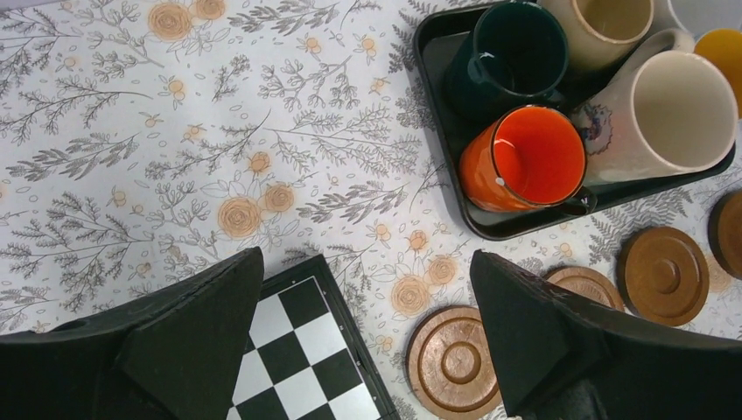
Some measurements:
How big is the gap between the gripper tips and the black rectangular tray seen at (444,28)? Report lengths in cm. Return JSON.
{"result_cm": 33.7}
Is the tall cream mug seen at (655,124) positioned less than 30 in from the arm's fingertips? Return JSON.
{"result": true}
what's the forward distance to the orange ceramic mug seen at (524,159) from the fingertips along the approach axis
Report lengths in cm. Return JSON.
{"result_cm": 21.3}
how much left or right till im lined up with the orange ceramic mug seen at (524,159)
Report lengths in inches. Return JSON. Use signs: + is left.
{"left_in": -6.3}
